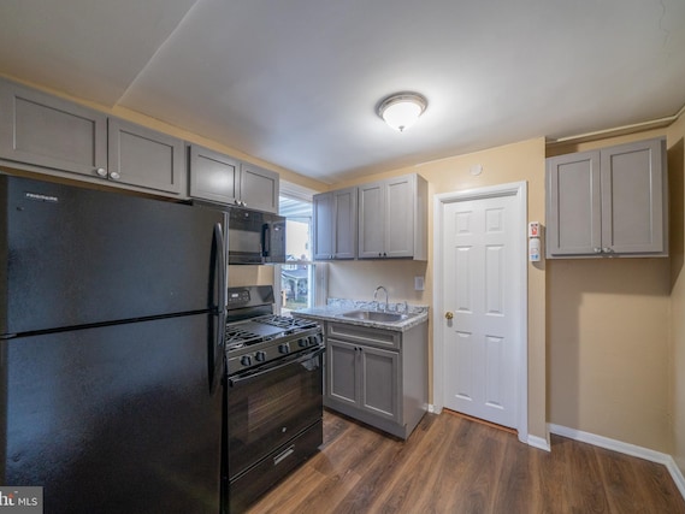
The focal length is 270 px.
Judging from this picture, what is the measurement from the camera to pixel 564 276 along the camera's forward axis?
228 centimetres

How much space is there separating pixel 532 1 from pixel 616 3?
0.34m

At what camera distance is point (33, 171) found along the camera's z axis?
53.3 inches

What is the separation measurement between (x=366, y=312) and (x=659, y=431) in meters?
2.37

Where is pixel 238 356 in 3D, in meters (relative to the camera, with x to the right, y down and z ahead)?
(-0.60, 0.58, 1.61)

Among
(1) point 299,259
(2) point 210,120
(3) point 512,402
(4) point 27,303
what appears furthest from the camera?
(1) point 299,259

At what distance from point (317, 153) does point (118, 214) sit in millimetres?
1776

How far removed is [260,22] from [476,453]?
9.90 ft

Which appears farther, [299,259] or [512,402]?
[299,259]

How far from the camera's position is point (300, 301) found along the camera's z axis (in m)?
3.48

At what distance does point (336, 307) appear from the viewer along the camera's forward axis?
328 centimetres

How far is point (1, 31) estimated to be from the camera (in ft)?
3.85

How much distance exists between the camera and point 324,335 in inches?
105

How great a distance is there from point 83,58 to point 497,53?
6.62 feet

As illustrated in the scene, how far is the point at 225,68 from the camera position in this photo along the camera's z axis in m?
1.46

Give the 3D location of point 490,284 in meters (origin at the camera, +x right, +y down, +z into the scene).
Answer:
(1.36, 0.25, 2.50)

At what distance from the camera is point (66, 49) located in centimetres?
129

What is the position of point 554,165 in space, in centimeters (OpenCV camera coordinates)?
(164, -70, 211)

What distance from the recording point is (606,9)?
111cm

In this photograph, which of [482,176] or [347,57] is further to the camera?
[482,176]

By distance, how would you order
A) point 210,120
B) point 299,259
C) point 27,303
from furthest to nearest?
point 299,259
point 210,120
point 27,303

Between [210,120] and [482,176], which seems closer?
[210,120]

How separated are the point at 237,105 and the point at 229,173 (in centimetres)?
53
